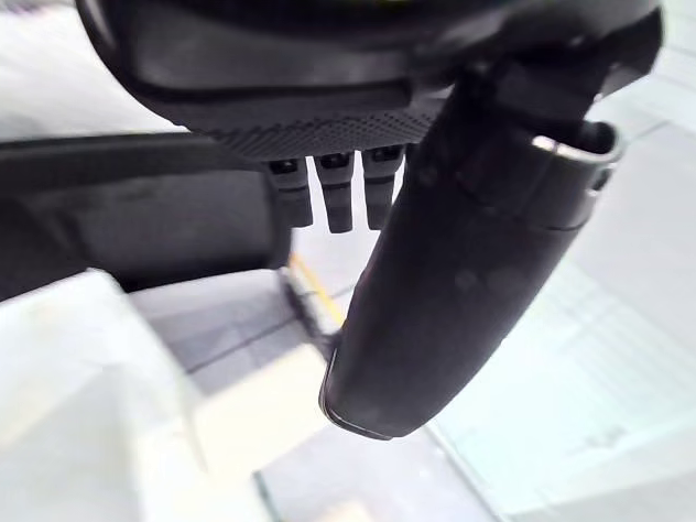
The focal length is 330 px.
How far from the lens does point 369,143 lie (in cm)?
7.5

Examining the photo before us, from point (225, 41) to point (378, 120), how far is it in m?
0.028

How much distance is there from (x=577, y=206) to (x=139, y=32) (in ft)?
0.200

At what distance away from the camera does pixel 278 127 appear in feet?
0.208

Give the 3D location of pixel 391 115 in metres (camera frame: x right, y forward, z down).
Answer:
(0.008, 0.059, -0.025)

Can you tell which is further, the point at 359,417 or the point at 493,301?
the point at 359,417

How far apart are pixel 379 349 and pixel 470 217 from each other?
0.112 feet

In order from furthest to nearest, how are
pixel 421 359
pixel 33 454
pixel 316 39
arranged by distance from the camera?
pixel 33 454 → pixel 421 359 → pixel 316 39

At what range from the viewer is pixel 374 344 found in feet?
0.228

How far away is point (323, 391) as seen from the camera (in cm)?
9.7

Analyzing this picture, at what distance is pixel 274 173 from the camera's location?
0.136 m

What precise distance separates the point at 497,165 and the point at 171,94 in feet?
0.160

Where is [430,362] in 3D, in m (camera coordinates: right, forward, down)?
(0.017, 0.066, 0.021)

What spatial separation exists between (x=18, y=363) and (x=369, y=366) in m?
0.199

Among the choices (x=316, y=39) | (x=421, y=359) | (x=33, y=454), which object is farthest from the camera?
(x=33, y=454)

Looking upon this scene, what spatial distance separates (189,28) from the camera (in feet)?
0.141

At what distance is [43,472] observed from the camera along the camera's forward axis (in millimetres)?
145

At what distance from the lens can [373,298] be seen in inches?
2.61

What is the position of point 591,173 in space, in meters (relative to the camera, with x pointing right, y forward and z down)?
(0.031, 0.042, -0.011)

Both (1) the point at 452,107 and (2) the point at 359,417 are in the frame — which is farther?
(2) the point at 359,417

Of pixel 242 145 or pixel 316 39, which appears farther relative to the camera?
pixel 242 145

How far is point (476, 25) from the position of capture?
0.040 m
